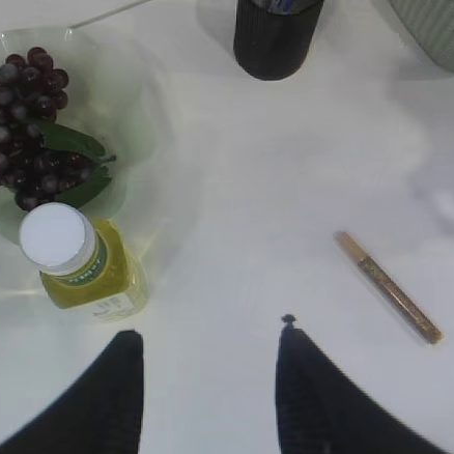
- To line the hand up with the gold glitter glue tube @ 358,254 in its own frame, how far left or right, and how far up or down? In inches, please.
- 6in right; 5in down
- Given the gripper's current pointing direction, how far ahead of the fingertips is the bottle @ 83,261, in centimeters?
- about 18cm
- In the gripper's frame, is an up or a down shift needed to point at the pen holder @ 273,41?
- up
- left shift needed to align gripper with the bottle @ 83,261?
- yes
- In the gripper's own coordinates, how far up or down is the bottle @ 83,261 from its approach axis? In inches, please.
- 2in down
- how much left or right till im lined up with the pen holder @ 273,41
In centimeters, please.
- 6cm right
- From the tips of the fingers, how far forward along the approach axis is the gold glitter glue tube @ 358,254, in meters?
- about 0.35m
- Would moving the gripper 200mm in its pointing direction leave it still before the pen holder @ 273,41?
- yes
